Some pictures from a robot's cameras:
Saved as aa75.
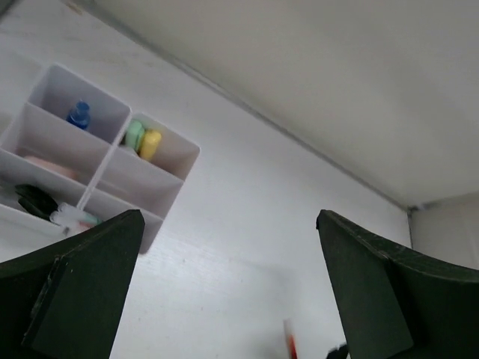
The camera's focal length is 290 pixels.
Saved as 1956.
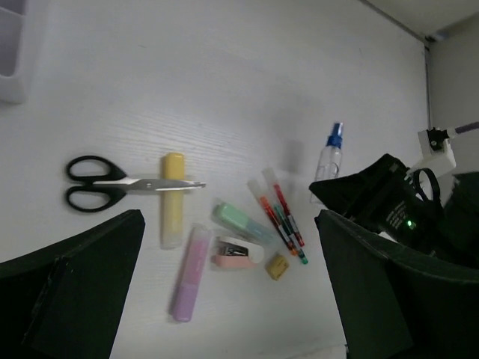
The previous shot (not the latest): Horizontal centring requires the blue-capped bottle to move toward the right.
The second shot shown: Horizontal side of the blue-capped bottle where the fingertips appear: left
